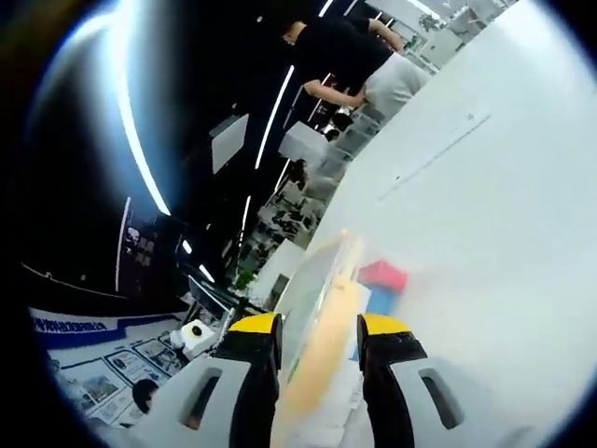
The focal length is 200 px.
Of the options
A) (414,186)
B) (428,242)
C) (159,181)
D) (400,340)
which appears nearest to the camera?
(400,340)

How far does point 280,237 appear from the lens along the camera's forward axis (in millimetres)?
5325

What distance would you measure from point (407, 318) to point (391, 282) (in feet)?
0.145

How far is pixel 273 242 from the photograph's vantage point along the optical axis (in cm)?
531.8

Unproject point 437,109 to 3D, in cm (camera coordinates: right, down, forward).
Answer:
(29.7, -28.8, 35.6)

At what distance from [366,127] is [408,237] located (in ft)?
7.915

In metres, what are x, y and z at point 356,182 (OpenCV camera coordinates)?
(0.145, -0.162, 0.703)

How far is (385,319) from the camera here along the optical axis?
0.303 ft

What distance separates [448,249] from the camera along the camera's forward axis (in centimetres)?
17.4

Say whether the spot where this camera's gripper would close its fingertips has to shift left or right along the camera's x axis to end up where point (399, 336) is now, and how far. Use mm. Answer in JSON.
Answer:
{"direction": "right", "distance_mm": 27}

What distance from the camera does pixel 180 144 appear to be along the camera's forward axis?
2.305 metres

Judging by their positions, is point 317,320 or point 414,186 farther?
point 414,186

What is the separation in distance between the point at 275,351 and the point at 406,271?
0.634 ft

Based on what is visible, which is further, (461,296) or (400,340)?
(461,296)

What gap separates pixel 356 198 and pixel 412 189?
0.289 meters

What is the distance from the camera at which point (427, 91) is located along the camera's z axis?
1.617 ft

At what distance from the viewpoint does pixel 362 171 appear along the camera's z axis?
2.337 ft

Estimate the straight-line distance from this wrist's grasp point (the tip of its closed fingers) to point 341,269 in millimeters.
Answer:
34

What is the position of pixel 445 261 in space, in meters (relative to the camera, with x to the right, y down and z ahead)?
(0.132, 0.036, 0.170)

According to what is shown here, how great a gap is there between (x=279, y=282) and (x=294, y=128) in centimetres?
436.5

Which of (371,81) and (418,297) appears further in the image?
(371,81)

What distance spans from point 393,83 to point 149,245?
154.1 cm

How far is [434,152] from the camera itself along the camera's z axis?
295 millimetres

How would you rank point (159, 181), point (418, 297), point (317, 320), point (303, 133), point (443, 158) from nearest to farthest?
point (317, 320), point (418, 297), point (443, 158), point (159, 181), point (303, 133)

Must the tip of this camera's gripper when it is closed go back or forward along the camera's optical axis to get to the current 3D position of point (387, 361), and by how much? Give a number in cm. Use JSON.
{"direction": "back", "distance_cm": 6.9}

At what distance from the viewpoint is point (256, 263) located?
17.127ft

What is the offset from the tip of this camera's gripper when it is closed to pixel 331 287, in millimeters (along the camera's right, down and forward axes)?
(-1, -9, 15)
